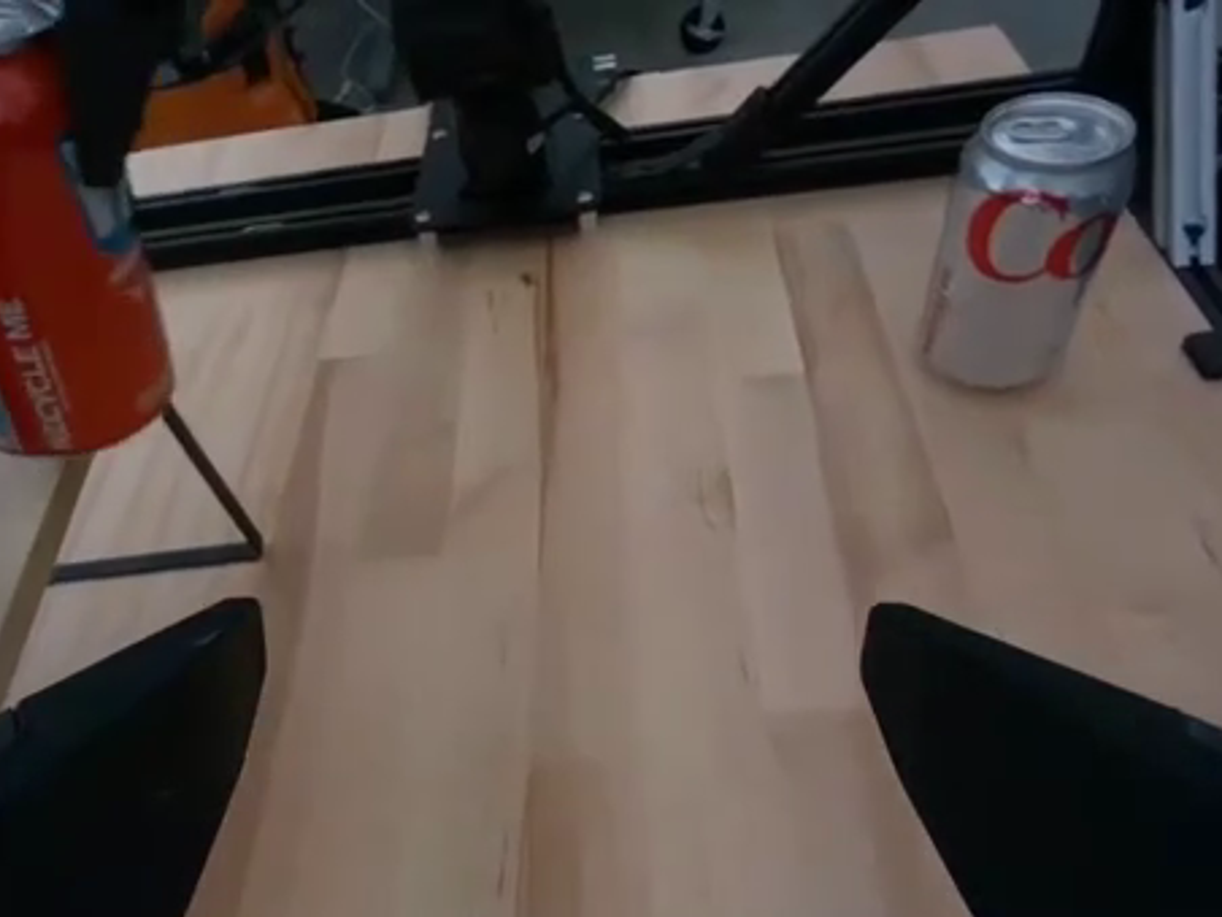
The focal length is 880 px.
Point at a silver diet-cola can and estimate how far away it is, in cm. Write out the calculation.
Pixel: (1009, 242)
Edges: (987, 387), (1067, 92)
Span in the image = √((1067 − 987)² + (387 − 92)²) = 306 px
Real span ≈ 13.1 cm
Distance from the camera = focal length × real span / span in the image = 880 × 13.1 / 306 = 37.7 cm
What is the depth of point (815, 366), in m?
0.461
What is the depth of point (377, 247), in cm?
60.6
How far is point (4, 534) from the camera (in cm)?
27.8
